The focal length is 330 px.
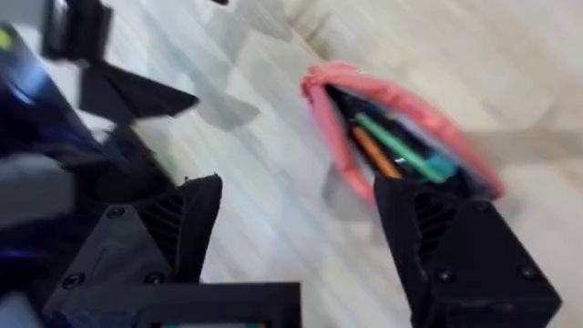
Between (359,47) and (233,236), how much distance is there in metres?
0.31

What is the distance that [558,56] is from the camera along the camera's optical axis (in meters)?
0.33

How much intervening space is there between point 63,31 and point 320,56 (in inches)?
10.52

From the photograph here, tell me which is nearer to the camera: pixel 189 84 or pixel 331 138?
pixel 331 138

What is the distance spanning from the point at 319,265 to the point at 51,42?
0.37 m

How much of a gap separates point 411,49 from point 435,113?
107 millimetres

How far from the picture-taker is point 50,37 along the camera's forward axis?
27.2 cm

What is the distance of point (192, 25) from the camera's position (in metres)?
0.48

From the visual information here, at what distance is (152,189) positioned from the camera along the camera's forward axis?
1.556 feet

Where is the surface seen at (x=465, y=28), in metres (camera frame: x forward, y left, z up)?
(0.362, -0.185, 0.142)

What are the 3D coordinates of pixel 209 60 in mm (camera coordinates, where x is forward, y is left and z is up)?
(477, 122, 141)

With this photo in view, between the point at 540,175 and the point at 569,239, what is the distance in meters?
0.07

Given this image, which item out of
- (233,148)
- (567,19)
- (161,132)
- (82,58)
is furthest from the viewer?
(161,132)

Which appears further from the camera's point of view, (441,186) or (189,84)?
(189,84)

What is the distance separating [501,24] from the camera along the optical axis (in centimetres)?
35.0

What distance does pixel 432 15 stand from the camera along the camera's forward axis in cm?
37.3

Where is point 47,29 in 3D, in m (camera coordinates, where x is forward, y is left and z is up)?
(0.269, 0.200, 0.105)

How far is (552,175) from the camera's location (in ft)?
1.12

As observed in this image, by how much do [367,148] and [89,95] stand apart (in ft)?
0.93

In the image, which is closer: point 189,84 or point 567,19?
point 567,19

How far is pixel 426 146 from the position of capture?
13.69 inches

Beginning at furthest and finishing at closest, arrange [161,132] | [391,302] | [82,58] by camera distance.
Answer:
[161,132] → [391,302] → [82,58]

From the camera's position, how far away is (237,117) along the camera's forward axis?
0.47 m
